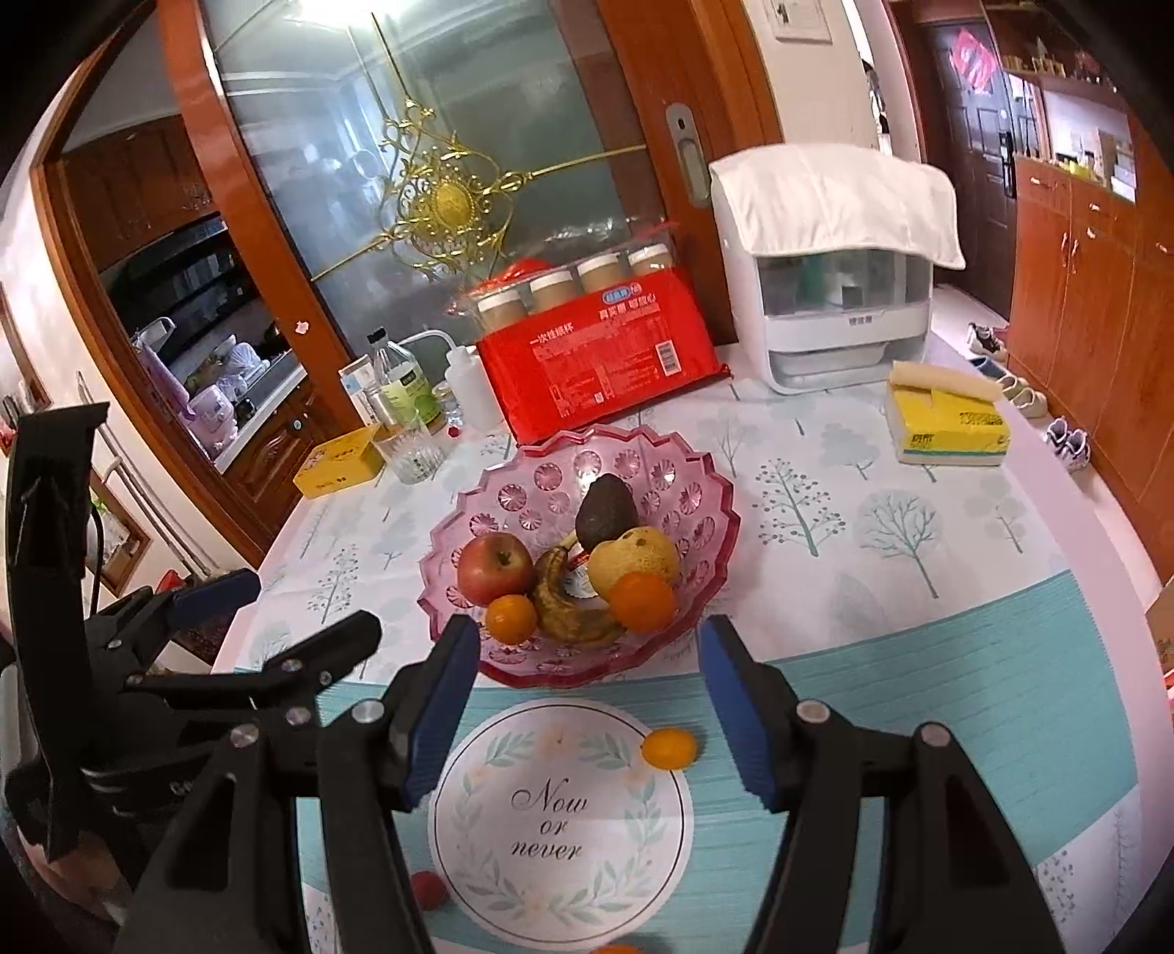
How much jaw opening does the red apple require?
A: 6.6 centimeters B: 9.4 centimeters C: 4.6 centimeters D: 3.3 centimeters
A
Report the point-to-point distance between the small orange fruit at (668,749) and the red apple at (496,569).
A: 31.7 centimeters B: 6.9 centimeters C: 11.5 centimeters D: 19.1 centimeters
D
